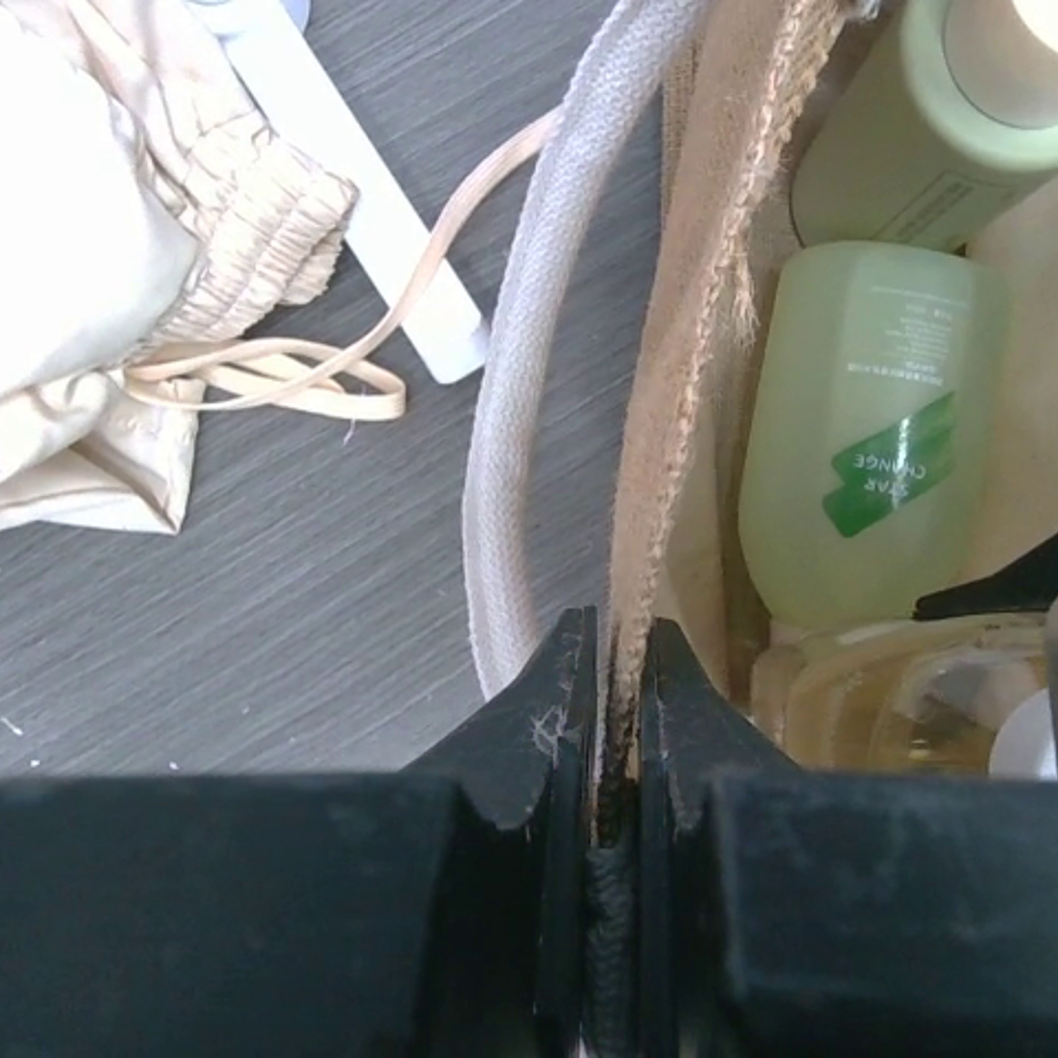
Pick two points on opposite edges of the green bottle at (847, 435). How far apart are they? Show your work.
True span ≈ 8.0 cm
Opposite edges: (754, 420), (984, 459)
Span in the image = sqrt((984 - 754)^2 + (459 - 420)^2) = 233 px
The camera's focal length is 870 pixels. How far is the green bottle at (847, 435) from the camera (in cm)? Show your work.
Depth = focal length * true span / span in the image = 870 * 8.0 / 233 = 29.9 cm
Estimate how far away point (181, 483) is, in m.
0.342
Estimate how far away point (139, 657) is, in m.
0.347
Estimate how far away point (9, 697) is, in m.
0.345
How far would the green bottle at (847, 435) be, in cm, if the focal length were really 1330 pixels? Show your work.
Depth = focal length * true span / span in the image = 1330 * 8.0 / 233 = 45.7 cm
